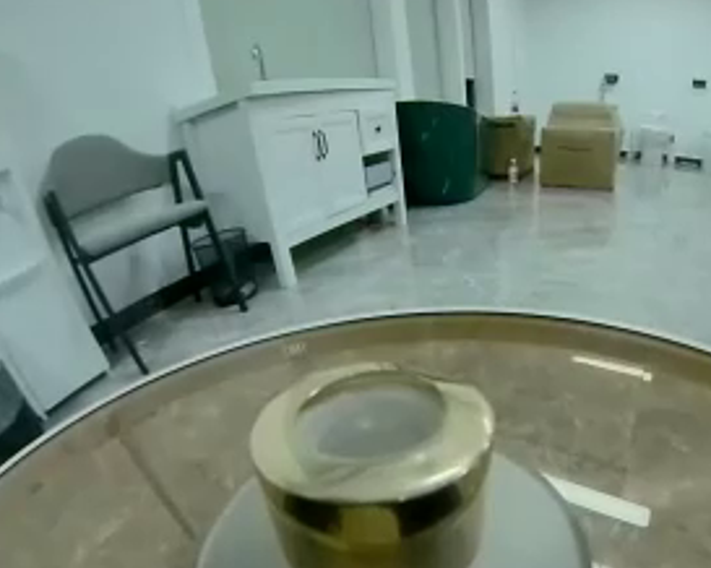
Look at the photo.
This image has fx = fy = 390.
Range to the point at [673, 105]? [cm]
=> 388.9
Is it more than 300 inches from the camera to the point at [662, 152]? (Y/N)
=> N
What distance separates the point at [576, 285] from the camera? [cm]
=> 130.2
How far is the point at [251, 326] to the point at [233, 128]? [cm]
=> 75.4
